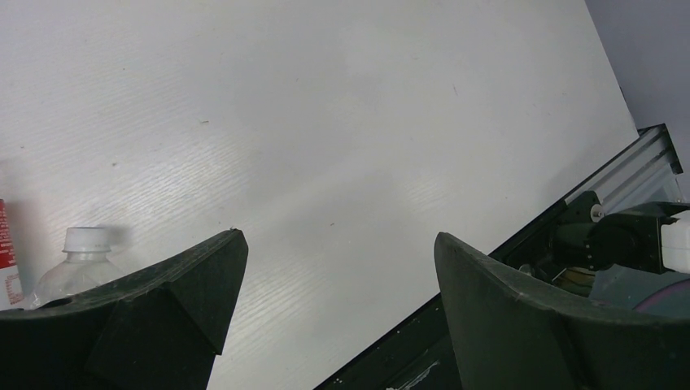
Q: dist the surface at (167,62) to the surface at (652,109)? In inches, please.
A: ~29.1 inches.
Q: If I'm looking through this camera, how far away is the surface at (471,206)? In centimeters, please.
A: ~46.0 centimeters.
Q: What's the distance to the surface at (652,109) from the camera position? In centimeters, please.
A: ~59.4 centimeters.
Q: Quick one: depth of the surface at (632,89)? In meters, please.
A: ~0.598 meters.
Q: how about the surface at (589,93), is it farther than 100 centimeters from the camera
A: Nope.
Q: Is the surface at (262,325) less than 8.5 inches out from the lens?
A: Nope.
